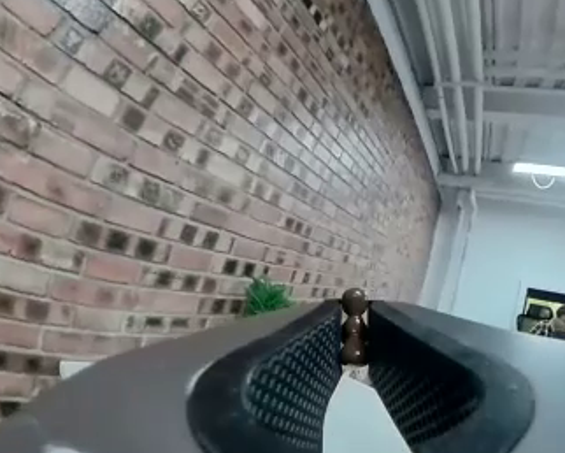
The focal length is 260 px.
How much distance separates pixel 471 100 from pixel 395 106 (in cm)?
79.6

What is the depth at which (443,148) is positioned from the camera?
2.79 m

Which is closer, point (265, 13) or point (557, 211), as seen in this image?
point (265, 13)

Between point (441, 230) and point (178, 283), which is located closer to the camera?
point (178, 283)

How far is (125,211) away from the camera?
54.7 cm

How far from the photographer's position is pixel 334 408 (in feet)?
2.35

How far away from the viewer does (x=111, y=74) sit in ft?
1.45

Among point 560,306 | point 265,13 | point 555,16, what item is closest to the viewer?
point 265,13

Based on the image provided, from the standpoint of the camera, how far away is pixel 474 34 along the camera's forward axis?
3.179 feet

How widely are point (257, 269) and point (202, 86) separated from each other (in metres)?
0.56

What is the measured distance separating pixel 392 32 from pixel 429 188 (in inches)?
74.57

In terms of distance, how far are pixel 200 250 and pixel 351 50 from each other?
3.296 ft

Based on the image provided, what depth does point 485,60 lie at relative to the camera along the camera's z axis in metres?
1.33

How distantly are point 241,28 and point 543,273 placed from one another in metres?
4.00

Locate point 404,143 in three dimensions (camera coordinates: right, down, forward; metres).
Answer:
(0.869, -0.594, 1.707)

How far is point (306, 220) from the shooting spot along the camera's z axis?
40.22 inches

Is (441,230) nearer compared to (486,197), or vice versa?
(486,197)

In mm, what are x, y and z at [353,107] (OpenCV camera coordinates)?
(308, -535, 1089)

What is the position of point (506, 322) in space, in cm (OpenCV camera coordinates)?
(271.0, 136.2, 259.3)

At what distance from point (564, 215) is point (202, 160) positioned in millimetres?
4160

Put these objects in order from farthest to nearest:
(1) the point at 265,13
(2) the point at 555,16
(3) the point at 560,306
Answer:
(3) the point at 560,306 > (2) the point at 555,16 > (1) the point at 265,13

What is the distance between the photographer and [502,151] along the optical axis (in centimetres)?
244.9

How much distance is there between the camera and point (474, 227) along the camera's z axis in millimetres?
3014
